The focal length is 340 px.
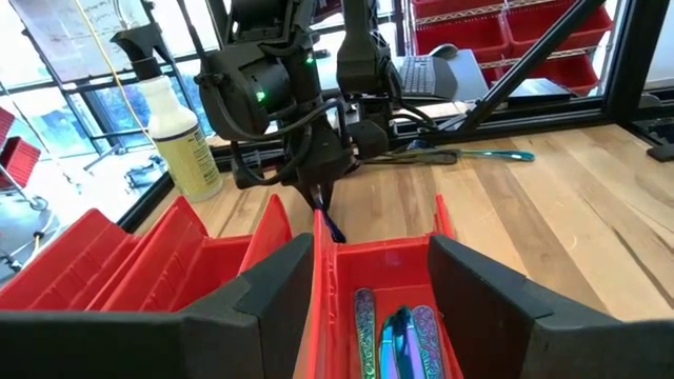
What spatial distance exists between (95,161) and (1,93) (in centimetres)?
86.3

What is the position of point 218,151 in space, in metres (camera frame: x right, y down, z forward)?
(-0.232, -0.080, 0.649)

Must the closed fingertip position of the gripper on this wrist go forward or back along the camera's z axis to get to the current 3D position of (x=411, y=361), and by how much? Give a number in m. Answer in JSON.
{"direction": "forward", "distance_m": 0.150}

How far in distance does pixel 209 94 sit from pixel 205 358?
11.28 inches

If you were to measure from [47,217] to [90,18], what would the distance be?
1647 millimetres

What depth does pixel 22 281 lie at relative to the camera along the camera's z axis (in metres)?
0.276

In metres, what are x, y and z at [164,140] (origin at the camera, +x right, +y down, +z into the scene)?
(-0.248, -0.074, 0.479)

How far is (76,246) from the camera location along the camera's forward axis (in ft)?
1.072

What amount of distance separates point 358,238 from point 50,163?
3931 mm

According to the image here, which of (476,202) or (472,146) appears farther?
(472,146)

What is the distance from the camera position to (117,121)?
3331mm

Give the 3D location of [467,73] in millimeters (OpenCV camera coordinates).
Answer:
(414, -392, 1109)

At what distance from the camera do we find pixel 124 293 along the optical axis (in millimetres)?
238

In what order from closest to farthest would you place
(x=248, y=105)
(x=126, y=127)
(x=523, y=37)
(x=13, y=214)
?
(x=248, y=105)
(x=523, y=37)
(x=13, y=214)
(x=126, y=127)

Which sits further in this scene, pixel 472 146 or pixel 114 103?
pixel 114 103

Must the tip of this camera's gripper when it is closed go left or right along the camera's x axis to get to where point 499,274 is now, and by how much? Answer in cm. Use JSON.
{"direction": "right", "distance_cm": 2.6}

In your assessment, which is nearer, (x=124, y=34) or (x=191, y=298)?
(x=191, y=298)

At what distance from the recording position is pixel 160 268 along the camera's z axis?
0.928 ft

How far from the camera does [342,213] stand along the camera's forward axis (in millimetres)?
448

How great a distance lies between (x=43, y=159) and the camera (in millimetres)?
3124

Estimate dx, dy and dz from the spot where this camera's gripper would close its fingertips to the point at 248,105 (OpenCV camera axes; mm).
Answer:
(-86, -90, 169)

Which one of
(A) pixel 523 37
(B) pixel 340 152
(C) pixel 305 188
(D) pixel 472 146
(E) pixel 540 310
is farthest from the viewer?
(A) pixel 523 37

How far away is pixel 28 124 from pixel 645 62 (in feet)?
13.154

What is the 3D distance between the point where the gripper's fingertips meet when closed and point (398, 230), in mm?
297

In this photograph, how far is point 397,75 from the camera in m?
0.524

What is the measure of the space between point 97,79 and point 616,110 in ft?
12.354

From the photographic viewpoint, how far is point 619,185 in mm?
394
